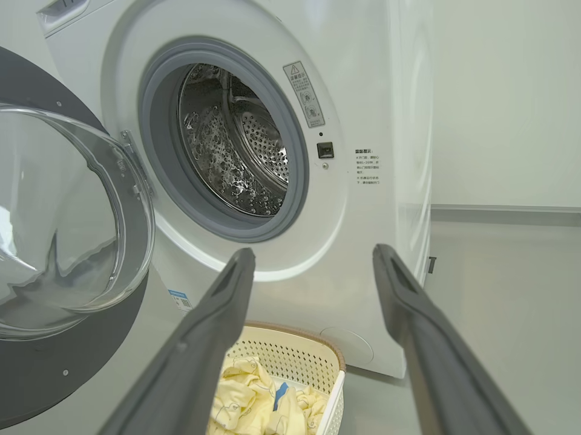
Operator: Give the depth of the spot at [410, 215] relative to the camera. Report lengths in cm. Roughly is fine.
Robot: 45 centimeters.
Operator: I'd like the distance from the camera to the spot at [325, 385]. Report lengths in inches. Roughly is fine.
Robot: 22 inches.
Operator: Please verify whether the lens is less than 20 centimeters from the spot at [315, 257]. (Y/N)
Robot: N.
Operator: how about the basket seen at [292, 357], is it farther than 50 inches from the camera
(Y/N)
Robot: N.
